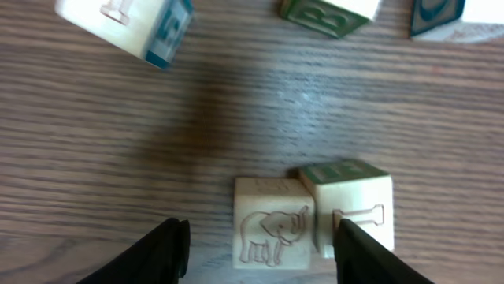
distance from fingertips to the elephant cube at (273, 200): 15 mm.
